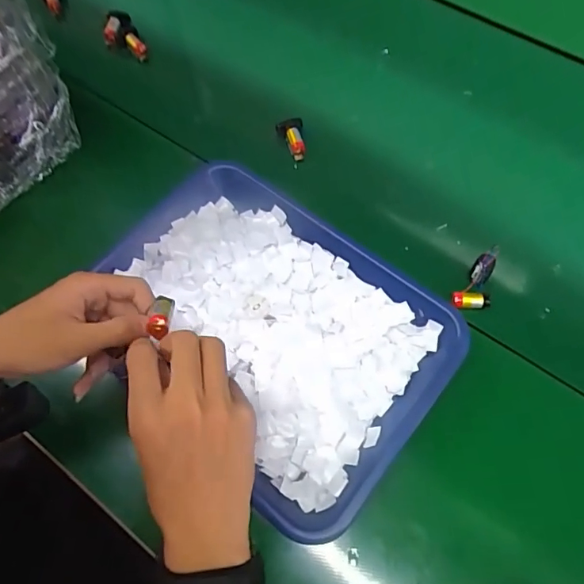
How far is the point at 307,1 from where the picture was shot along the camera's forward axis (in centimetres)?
78.3

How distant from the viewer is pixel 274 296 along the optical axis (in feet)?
1.590

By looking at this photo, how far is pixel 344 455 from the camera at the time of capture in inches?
16.74

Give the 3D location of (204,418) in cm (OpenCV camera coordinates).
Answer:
(-5.2, 7.4, 27.9)

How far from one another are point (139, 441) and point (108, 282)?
0.129 meters

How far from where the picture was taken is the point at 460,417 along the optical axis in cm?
47.5

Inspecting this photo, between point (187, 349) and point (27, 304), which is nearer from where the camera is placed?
point (187, 349)

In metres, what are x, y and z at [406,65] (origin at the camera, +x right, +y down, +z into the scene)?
(0.214, -0.423, 0.888)

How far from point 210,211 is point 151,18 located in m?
0.685

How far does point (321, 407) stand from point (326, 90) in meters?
0.716

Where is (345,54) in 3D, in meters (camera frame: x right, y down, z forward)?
(0.097, -0.434, 0.865)

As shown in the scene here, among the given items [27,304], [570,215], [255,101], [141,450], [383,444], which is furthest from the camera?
[255,101]

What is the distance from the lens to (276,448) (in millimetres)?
421

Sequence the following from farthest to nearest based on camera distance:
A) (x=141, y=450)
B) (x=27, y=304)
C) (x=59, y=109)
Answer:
1. (x=59, y=109)
2. (x=27, y=304)
3. (x=141, y=450)

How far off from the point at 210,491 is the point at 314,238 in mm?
297

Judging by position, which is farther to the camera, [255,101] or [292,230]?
[255,101]

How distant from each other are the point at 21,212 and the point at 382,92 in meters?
0.704

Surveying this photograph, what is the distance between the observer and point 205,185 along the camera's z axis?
21.02 inches

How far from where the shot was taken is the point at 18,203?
551 mm

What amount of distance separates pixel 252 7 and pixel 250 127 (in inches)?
10.74

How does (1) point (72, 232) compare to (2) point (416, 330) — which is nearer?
(2) point (416, 330)

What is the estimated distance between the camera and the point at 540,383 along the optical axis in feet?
1.534
